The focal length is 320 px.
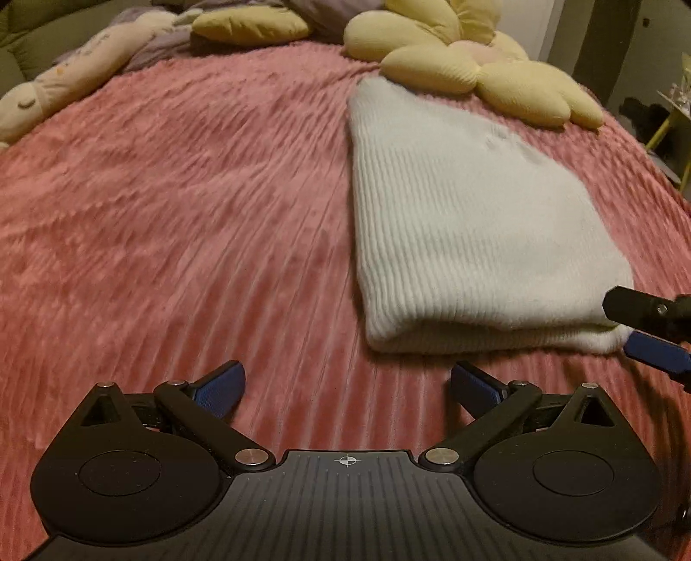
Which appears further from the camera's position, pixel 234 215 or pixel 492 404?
pixel 234 215

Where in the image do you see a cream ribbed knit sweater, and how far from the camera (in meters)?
(467, 225), 0.167 meters

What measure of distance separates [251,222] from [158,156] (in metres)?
0.18

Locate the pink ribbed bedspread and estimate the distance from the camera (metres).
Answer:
(172,215), 0.222 metres

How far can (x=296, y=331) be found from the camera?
0.547ft

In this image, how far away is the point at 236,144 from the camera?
30.0 cm

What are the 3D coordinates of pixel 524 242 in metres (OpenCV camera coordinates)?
(0.103, -0.024, 0.165)

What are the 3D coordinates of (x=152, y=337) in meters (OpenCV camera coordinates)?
(-0.108, 0.029, 0.154)

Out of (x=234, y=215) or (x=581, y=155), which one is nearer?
(x=234, y=215)

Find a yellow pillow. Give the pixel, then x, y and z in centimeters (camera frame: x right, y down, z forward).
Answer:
[250, 26], at (-21.3, -57.6, 52.1)

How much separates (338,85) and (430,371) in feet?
1.38

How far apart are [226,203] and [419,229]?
146mm

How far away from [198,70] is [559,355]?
70.4cm

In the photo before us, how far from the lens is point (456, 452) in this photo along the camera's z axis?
0.205 feet

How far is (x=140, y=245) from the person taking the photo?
0.20 meters

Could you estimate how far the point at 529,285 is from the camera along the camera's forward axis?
0.499 feet

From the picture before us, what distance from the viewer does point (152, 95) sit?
40.6cm

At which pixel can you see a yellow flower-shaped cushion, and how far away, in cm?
[475,64], 42.1 cm

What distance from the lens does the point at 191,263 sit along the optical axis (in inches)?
7.48

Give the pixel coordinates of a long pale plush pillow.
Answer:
(73, 82)

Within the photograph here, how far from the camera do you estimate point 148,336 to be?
15.4cm
